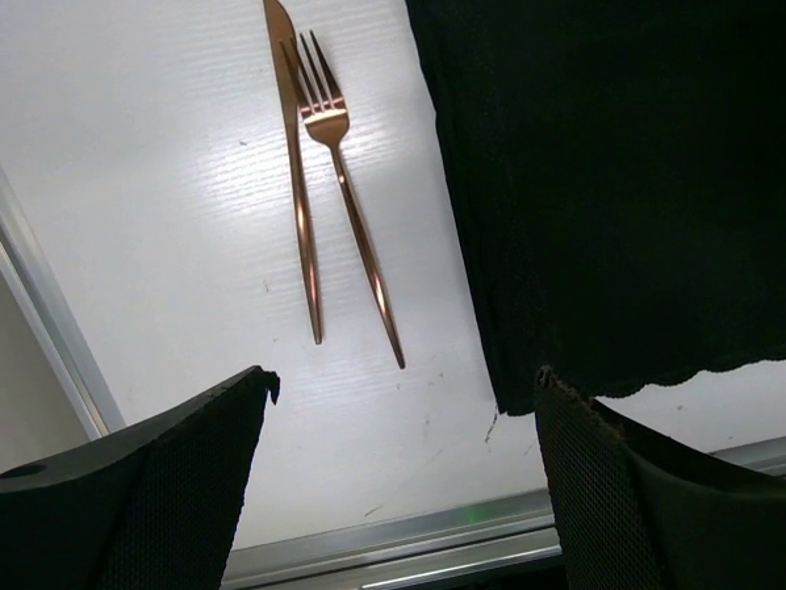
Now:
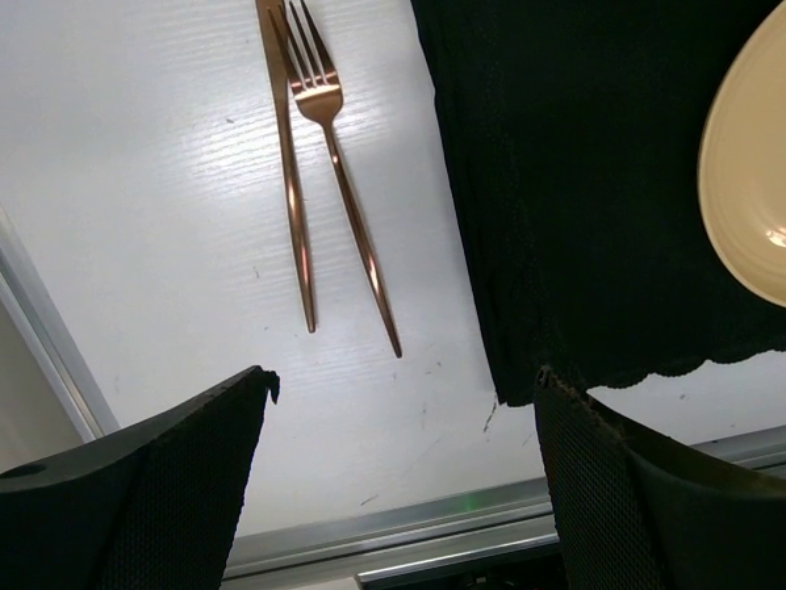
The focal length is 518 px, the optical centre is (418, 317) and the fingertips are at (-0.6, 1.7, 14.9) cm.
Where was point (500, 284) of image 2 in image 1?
[499, 296]
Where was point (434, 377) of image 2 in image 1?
[436, 388]
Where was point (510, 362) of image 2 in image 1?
[510, 370]
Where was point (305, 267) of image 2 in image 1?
[312, 281]
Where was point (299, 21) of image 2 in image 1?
[308, 51]
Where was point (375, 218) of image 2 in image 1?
[380, 235]
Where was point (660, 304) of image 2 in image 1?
[655, 315]
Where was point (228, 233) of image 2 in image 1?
[239, 248]
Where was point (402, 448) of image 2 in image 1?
[406, 459]
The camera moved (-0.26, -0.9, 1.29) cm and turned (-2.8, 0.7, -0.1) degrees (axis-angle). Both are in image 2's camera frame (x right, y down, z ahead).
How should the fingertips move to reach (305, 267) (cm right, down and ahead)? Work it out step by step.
Same point in image 1: (312, 281)
Lens distortion: small
With the camera's turn undone = (312, 281) rotated by (2.8, -0.7, 0.1) degrees = (305, 255)
Parallax in y = 255 - 267 = -12 px
Pixels from centre = 255 - 317 = -62 px
Depth = (focal length * move down - pixels from centre * move ahead) / parallax = (518 * (-0.9) - (-62) * 1.29) / (-12) = (-466.2 - (-79.98)) / (-12) = -386.22 / (-12) = 32.2 cm
Right of the camera = (x - centre x) * depth / focal length = (305 - 418) * 32.2 / 518 = -7.0 cm
Down from the camera = (y - centre y) * depth / focal length = (267 - 317) * 32.2 / 518 = -3.1 cm
Offset = (right, down, depth) - fingertips = (-7.0, -3.1, 32.2) - (-0.6, 1.7, 14.9) = (-6.4, -4.8, 17.3) cm
Between the fingers? no
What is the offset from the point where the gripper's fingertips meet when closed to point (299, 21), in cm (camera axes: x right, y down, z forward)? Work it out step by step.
Same point in image 1: (308, 51)
Lens distortion: small
With the camera's turn undone = (308, 51) rotated by (2.8, -0.7, 0.1) degrees = (299, 17)
Parallax in y = 17 - 21 = -4 px, too small to triangulate
Depth by eye ~ 26.4 cm
Right of the camera ~ -6.1 cm
Down from the camera ~ -15.3 cm
Offset = (right, down, depth) - fingertips = (-6.1, -15.3, 26.4) - (-0.6, 1.7, 14.9) = (-5.5, -17.0, 11.5) cm
Between the fingers? no
